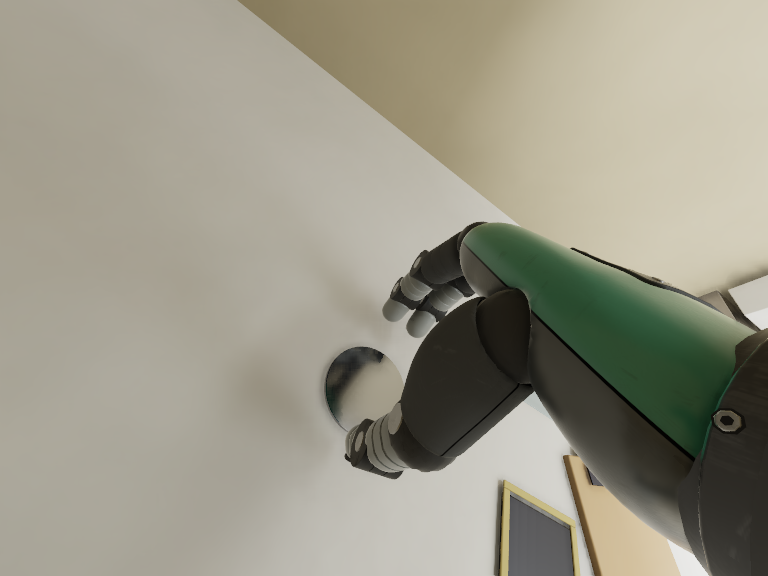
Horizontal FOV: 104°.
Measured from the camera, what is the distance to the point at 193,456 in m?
0.169

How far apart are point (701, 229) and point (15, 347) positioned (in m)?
1.137

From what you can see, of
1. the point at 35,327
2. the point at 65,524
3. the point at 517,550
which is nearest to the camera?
the point at 65,524

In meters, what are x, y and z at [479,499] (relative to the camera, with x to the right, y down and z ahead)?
(0.077, 0.170, 0.242)

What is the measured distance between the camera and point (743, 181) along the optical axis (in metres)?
0.648

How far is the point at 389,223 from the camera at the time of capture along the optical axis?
36.4cm

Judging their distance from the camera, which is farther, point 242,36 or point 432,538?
point 242,36

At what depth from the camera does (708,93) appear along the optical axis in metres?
0.575

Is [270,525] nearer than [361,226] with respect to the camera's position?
Yes

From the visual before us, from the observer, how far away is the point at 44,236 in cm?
18.6

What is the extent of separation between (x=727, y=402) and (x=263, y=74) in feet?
1.625

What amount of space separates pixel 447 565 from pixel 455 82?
0.822 meters

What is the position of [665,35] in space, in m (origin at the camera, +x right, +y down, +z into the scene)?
(0.506, -0.454, 0.543)

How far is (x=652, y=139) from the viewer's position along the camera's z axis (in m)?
0.648

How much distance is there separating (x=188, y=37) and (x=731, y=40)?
33.80 inches

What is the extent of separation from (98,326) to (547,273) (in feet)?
0.769

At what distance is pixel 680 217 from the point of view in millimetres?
731

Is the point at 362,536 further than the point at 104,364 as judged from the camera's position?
Yes

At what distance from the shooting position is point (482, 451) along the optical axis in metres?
0.267

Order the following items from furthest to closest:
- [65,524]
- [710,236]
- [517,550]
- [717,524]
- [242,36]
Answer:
[710,236] > [242,36] > [517,550] > [65,524] > [717,524]

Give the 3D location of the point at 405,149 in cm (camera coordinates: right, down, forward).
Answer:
(3.4, -22.0, 48.0)

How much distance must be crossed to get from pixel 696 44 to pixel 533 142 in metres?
0.284

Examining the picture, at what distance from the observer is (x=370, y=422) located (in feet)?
0.502
